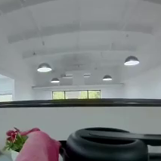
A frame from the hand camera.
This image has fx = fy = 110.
depth at the spot at (88, 33) ... 4.4 meters
the spot at (136, 140) observed depth ... 0.1 meters
Distance (the spot at (136, 140), the spot at (33, 5)) ... 3.7 meters
the spot at (33, 5) range from camera ... 2.8 meters
line length the spot at (61, 48) to the spot at (70, 22) ... 1.3 meters
3D distance between the spot at (88, 33) and the spot at (87, 132) ... 4.6 meters
estimated depth of the spot at (32, 40) ... 4.0 meters
the spot at (61, 48) distance from lens ... 5.0 meters
